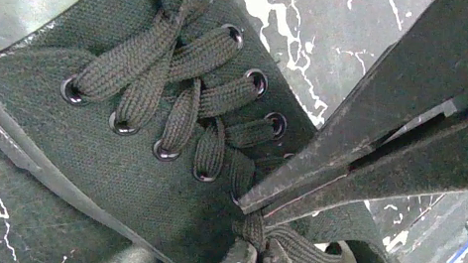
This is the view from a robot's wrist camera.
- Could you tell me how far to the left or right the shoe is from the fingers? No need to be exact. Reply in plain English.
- Roughly 4 cm left.
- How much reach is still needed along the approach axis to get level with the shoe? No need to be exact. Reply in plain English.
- Around 2 cm forward.
